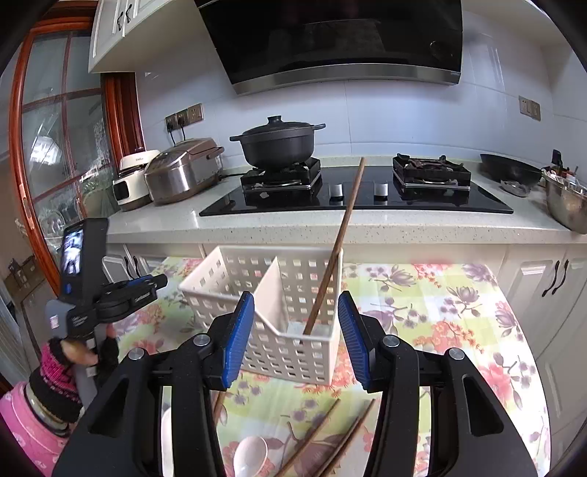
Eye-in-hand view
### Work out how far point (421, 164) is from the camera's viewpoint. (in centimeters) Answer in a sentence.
Its depth is about 54.3 cm.

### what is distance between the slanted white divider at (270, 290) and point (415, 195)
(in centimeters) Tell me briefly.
Looks like 43.5 cm.

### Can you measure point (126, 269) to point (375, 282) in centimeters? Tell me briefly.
Just about 88.2 cm.

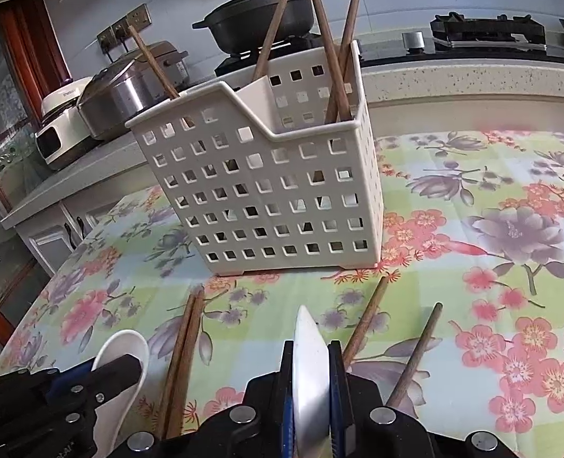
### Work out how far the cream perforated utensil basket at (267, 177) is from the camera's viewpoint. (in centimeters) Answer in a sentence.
Its depth is about 20.1 cm.

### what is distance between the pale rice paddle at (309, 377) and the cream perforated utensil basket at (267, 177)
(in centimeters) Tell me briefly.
Looks like 13.5 cm.

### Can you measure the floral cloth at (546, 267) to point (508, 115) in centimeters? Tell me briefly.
Just about 28.1 cm.

